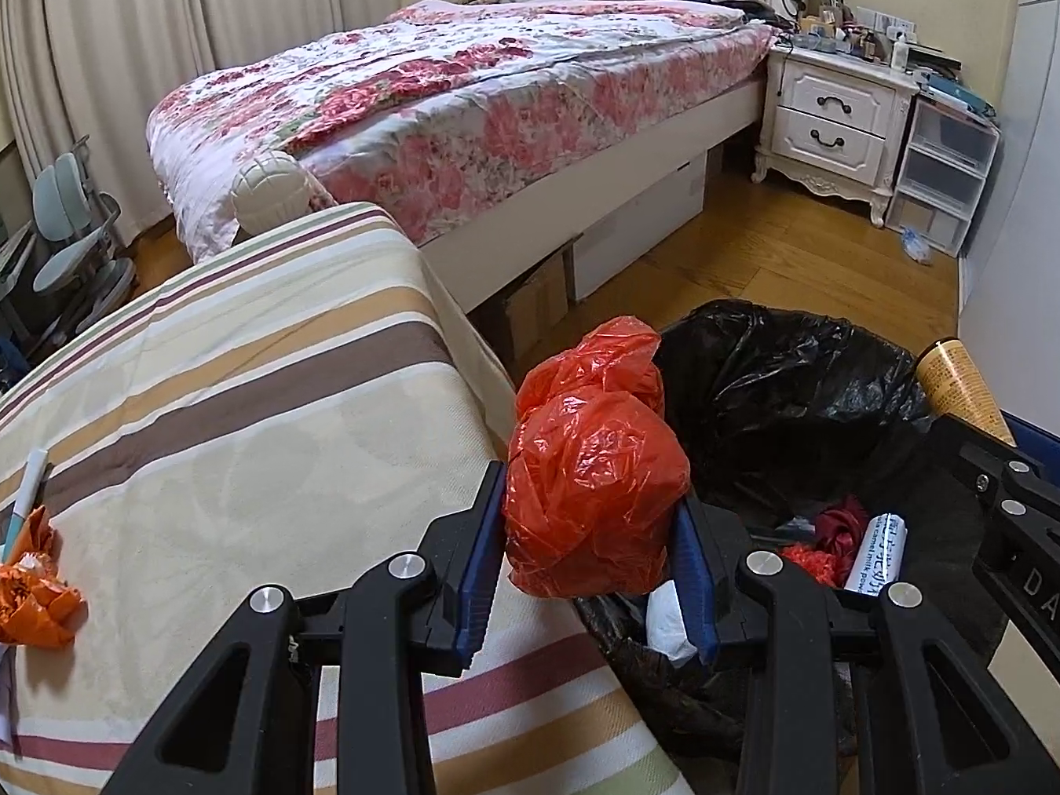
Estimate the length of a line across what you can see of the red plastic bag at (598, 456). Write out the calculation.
True size ≈ 3.7 cm
Edge pixels: (509, 460), (684, 453)
Size in the image = √((684 − 509)² + (460 − 453)²) = 175 px
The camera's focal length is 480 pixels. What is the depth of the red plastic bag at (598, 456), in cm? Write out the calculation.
Distance from the camera = focal length × true size / size in the image = 480 × 3.7 / 175 = 10.1 cm
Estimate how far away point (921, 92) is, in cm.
110.7
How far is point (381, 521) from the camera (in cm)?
14.1
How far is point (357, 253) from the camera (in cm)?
26.1
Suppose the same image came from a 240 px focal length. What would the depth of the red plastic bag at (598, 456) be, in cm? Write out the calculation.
Distance from the camera = focal length × true size / size in the image = 240 × 3.7 / 175 = 5.1 cm
